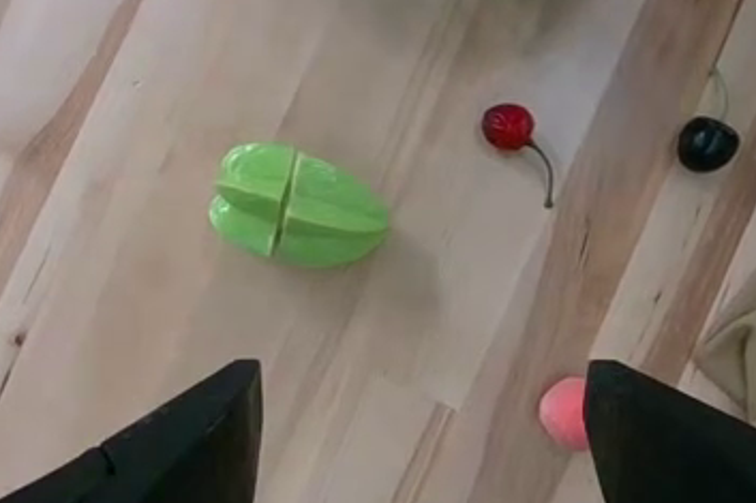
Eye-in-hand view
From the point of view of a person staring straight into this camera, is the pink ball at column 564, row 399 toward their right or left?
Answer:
left
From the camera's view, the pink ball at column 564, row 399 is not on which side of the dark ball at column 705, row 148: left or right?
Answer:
right
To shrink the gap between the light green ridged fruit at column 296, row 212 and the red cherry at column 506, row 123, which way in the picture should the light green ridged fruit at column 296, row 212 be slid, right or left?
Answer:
right
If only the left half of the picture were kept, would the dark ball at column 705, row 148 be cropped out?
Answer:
yes
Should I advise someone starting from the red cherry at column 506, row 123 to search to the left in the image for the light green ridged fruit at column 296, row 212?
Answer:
yes
